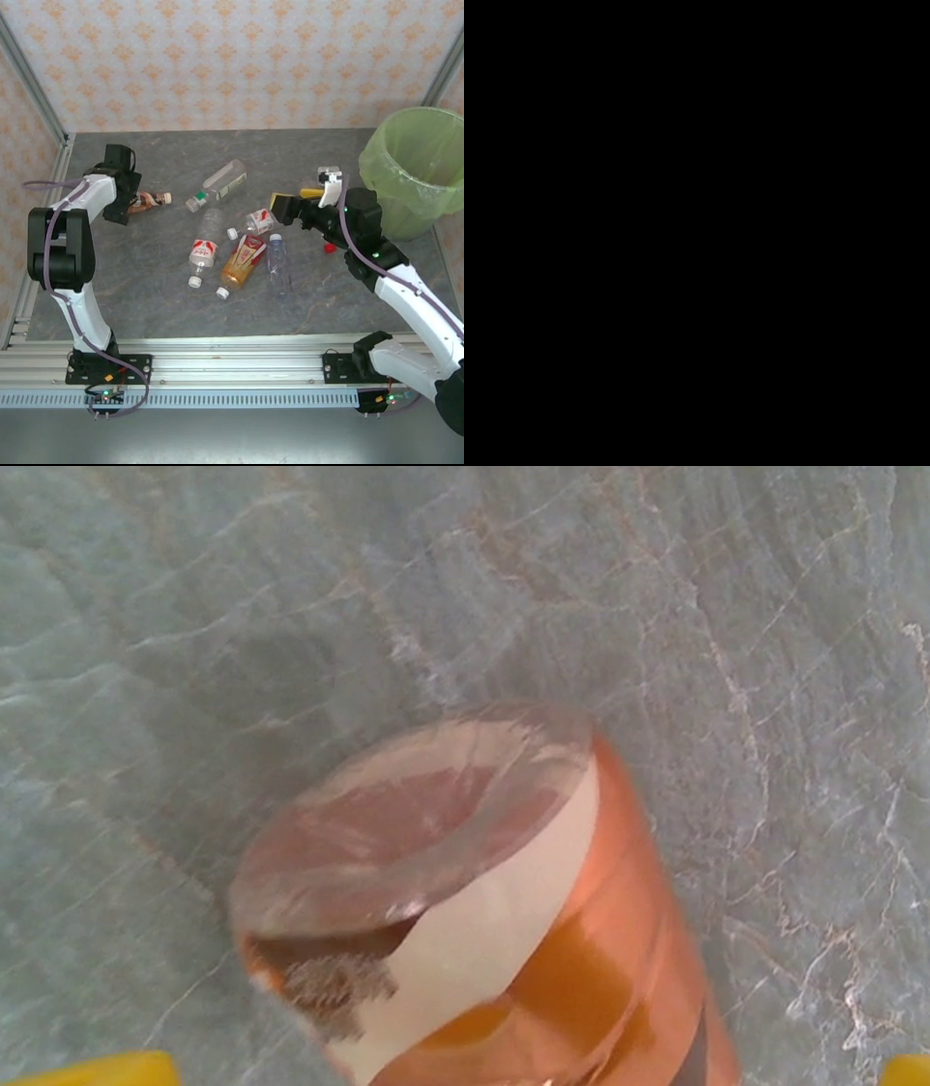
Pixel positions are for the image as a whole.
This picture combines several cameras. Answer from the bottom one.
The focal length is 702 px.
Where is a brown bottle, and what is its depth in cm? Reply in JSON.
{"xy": [493, 989], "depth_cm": 7.6}
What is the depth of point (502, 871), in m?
0.074
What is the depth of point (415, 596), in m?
0.130
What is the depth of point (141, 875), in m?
0.121
